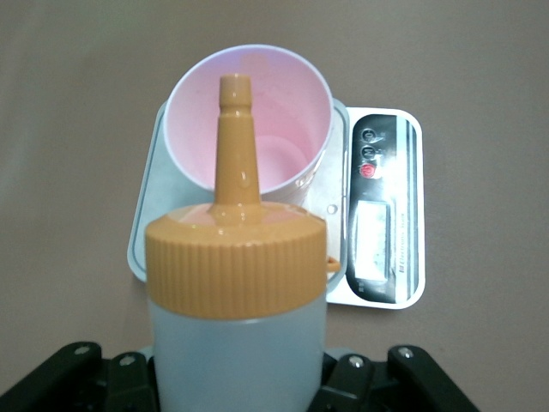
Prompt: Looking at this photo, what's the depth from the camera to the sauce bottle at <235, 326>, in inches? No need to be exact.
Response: 3 in

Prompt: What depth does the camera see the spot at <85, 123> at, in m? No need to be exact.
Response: 0.30 m

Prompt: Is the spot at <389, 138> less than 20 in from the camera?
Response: yes

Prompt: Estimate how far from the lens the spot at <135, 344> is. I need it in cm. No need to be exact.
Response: 24 cm

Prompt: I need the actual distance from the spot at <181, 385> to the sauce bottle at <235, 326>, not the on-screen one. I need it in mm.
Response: 25 mm

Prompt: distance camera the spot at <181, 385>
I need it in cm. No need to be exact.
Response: 8 cm

